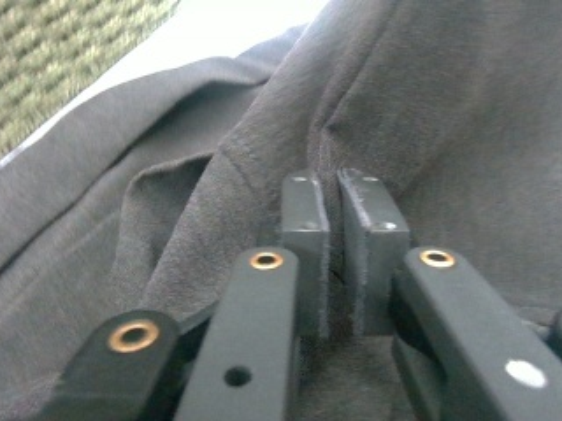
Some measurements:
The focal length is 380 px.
Question: What's the z-distance of the surface at (181,293) from the camera, in m?
Answer: approximately 0.110 meters

Question: I'd like the distance from the camera to the surface at (320,104). Answer in m.
Answer: approximately 0.132 meters

Question: How far away from the viewer does the surface at (508,262) sit, in m?
Answer: approximately 0.120 meters

Question: Which of these two is further from the camera: the surface at (360,97), the surface at (111,274)?
Answer: the surface at (111,274)

Question: Now find how far the surface at (360,97) is from the surface at (446,204). Answer in m.
Answer: approximately 0.048 meters

Question: Does the surface at (446,204) fall at a range of less than 0.18 meters from the camera?
Answer: yes

